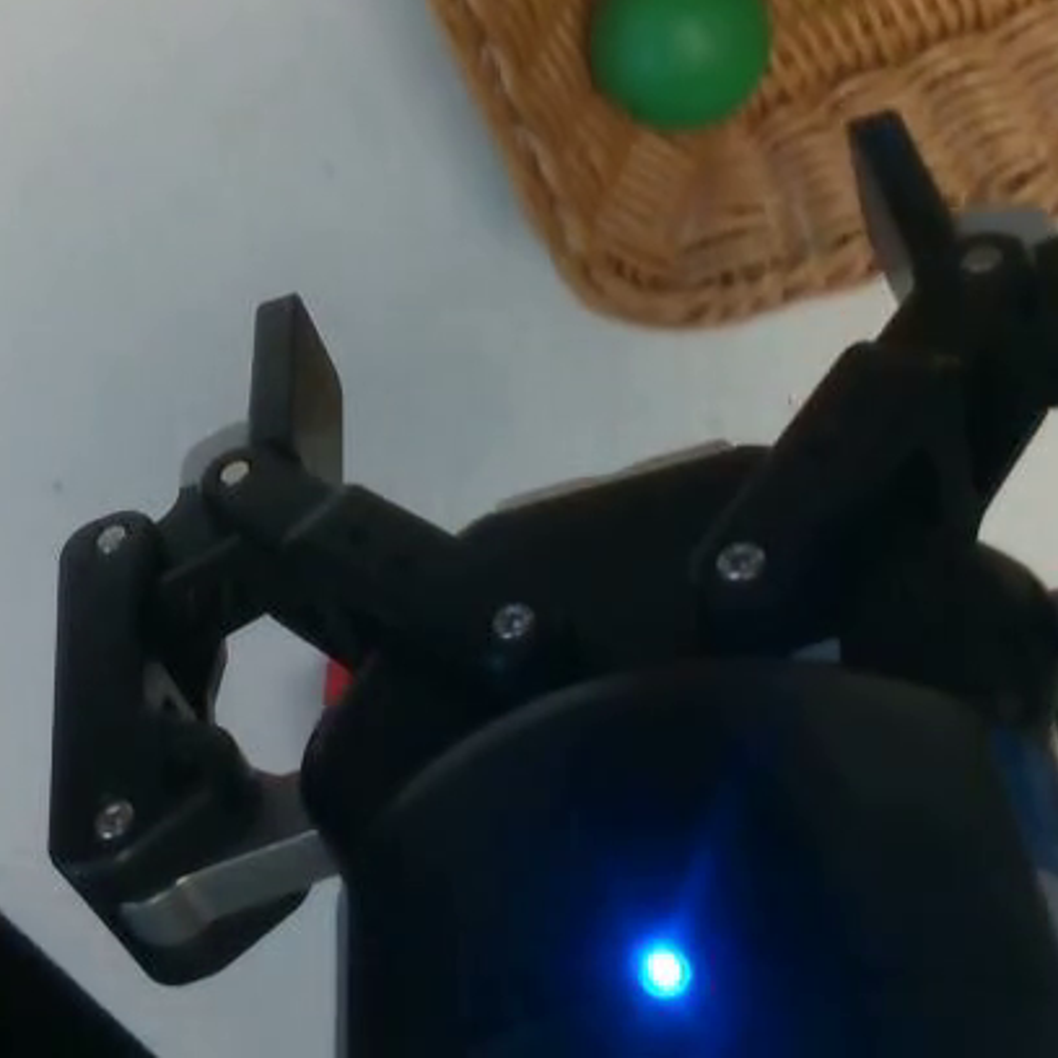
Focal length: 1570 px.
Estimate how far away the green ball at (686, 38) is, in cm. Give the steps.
Real size: about 4.3 cm
Edges: (589, 38), (771, 38)
Size in the image = 771 - 589 = 182 px
Distance = focal length * real size / size in the image = 1570 * 4.3 / 182 = 37.1 cm
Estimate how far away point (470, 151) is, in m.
0.456
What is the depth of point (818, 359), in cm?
49.8
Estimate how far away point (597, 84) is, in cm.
40.0
